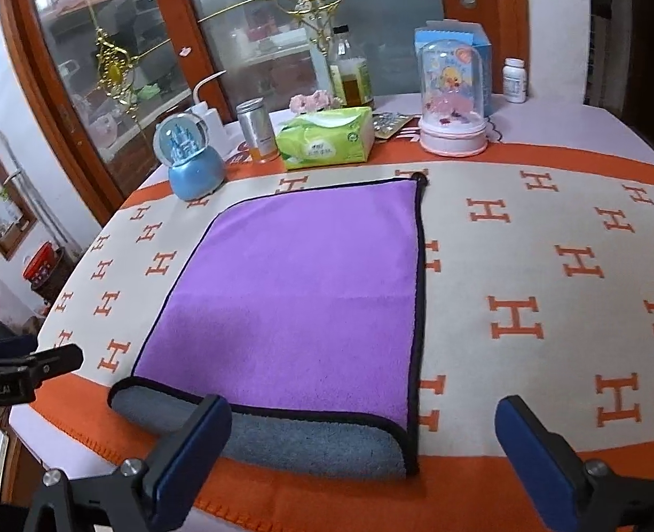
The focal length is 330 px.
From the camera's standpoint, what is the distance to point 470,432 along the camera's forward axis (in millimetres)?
191

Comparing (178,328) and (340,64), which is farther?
(340,64)

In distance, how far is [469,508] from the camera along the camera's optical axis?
0.504ft

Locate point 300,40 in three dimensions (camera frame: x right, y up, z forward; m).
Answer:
(-0.085, 0.579, 0.692)

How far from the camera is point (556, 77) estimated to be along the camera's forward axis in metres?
0.550

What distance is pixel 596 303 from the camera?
22.5 centimetres

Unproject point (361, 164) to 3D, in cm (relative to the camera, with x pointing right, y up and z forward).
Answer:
(4.8, 15.2, 47.2)

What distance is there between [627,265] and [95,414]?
620mm

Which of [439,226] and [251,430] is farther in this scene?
[439,226]

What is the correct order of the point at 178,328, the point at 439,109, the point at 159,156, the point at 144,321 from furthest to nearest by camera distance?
the point at 159,156 > the point at 439,109 > the point at 144,321 > the point at 178,328

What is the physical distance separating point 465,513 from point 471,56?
0.501 meters

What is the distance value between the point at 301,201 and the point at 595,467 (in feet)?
1.356

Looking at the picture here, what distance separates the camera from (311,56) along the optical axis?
0.725 m

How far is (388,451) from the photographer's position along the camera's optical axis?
0.184 meters

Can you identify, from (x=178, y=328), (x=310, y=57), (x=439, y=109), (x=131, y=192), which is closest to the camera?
(x=178, y=328)

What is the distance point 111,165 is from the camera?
1.148 metres

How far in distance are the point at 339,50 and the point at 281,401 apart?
628 millimetres

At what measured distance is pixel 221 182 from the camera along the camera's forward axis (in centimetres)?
54.3

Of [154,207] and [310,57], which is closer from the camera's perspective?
[154,207]

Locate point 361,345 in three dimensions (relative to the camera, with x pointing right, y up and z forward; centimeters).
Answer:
(2.8, -6.5, 26.1)

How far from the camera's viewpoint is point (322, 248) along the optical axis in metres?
0.352

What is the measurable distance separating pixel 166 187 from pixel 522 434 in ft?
2.382

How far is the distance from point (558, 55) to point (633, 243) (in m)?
0.575
